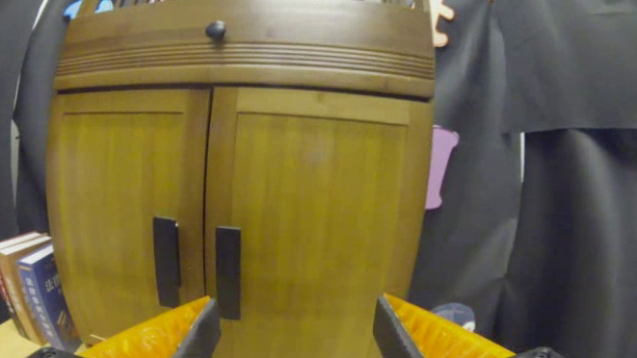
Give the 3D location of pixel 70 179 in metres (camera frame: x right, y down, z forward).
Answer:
(-0.373, 0.000, 0.353)

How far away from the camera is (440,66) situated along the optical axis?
3.080 ft

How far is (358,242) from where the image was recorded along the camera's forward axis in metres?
0.39

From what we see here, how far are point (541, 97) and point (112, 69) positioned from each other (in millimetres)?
1111

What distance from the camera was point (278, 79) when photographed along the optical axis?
0.35 m

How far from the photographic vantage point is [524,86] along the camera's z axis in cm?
85.4

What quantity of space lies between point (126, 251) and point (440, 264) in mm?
944

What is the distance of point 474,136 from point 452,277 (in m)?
0.56

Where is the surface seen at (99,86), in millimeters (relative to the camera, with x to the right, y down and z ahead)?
(-308, -153, 336)

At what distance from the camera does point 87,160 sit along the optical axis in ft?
1.16

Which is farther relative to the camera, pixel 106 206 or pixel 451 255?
pixel 451 255

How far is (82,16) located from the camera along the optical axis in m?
0.31

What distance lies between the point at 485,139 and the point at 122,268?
1.10 m

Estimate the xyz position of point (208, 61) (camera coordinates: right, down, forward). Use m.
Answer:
(-0.138, -0.172, 0.346)

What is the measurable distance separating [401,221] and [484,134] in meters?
0.79

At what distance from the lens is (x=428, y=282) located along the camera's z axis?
96.6 cm

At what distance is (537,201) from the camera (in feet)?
2.67

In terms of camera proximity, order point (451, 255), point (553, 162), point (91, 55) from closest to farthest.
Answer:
point (91, 55), point (553, 162), point (451, 255)

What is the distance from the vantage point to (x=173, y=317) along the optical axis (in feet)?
0.38

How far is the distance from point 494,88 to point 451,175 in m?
0.43

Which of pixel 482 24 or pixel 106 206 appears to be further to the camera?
pixel 482 24

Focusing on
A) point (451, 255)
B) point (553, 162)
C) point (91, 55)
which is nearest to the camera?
point (91, 55)

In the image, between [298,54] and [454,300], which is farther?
[454,300]
